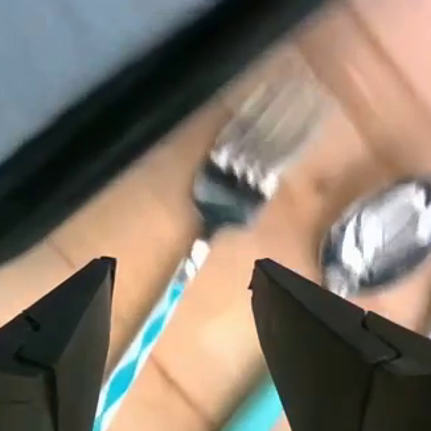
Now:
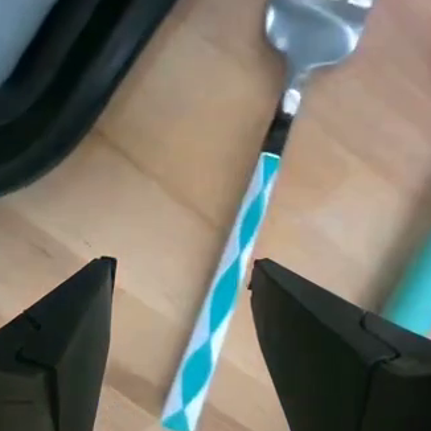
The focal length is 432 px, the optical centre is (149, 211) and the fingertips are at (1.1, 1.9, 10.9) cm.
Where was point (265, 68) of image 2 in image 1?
[187, 219]
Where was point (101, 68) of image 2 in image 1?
[75, 182]
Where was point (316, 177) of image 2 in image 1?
[211, 303]
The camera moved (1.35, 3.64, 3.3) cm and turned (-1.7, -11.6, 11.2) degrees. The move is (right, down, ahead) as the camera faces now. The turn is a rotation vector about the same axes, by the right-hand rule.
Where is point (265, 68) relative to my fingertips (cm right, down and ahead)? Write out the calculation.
In image 1: (187, 219)
Lens distortion: small
With the camera's turn undone = (187, 219) rotated by (1.7, 11.6, -11.2) degrees = (277, 190)
Disparity in y = 190 - 68 = 122 px
Pixels from centre = 190 - 211 = -21 px
Depth = (focal length × move down - pixels from centre × move ahead) / disparity = (432 × 3.64 - (-21) × 3.3) / 122 = (1572.48 - (-69.3)) / 122 = 1641.78 / 122 = 13.5 cm
Right of the camera = (x - centre x) × depth / focal length = (265 - 149) × 13.5 / 432 = 3.6 cm
Down from the camera = (y - centre y) × depth / focal length = (68 - 211) × 13.5 / 432 = -4.5 cm
From the fingertips = (right, down, depth) - fingertips = (3.6, -4.5, 13.5) - (1.1, 1.9, 10.9) = (2.5, -6.4, 2.6) cm
Would the fingertips close on that exact spot? no
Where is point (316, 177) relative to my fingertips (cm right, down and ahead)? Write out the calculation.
In image 1: (211, 303)
Lens distortion: small
With the camera's turn undone = (211, 303) rotated by (1.7, 11.6, -11.2) degrees = (320, 271)
Disparity in y = 271 - 177 = 94 px
Pixels from centre = 271 - 211 = 60 px
Depth = (focal length × move down - pixels from centre × move ahead) / disparity = (432 × 3.64 - 60 × 3.3) / 94 = (1572.48 - 198) / 94 = 1374.48 / 94 = 14.6 cm
Right of the camera = (x - centre x) × depth / focal length = (316 - 149) × 14.6 / 432 = 5.6 cm
Down from the camera = (y - centre y) × depth / focal length = (177 - 211) × 14.6 / 432 = -1.1 cm
From the fingertips = (right, down, depth) - fingertips = (5.6, -1.1, 14.6) - (1.1, 1.9, 10.9) = (4.5, -3.0, 3.7) cm
Would the fingertips close on that exact spot? no
